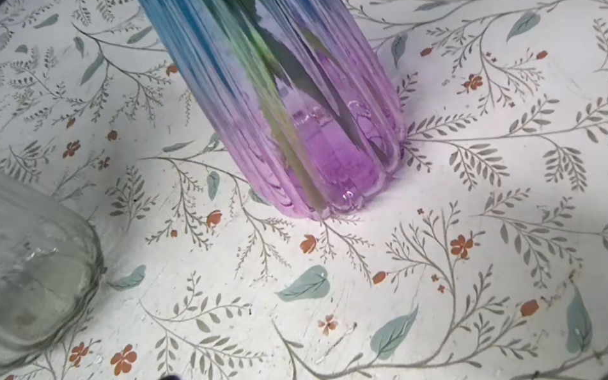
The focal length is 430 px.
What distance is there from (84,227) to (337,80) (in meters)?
0.23

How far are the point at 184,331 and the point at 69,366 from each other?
0.08m

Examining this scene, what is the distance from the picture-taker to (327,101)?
0.20 meters

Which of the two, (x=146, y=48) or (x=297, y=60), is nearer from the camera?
(x=297, y=60)

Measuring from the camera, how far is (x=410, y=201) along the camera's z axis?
26.4 cm

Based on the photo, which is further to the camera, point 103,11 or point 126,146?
point 103,11

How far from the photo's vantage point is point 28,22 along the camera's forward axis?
56.3cm

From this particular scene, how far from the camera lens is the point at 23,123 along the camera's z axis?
46.8 centimetres

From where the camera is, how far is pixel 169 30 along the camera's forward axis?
177mm

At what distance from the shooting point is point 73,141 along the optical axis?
0.43 m

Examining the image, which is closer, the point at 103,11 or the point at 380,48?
the point at 380,48

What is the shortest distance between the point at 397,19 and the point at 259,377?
0.852ft

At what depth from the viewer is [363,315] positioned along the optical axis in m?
0.25

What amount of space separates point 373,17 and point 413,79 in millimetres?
78

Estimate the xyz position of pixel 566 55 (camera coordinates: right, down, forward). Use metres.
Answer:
(0.179, -0.086, 0.258)

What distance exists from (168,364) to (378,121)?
0.606 ft

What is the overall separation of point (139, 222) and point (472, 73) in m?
0.26

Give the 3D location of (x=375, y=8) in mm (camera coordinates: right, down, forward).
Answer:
(62, -144, 352)

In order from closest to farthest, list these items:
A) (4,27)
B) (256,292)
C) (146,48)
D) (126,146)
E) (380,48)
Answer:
(256,292) → (380,48) → (126,146) → (146,48) → (4,27)

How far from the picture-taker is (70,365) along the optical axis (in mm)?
318

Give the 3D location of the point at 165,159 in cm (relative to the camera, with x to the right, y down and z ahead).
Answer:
(-10.2, -2.4, 36.9)

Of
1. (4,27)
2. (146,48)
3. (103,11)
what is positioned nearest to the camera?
(146,48)

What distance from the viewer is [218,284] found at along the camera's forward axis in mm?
298
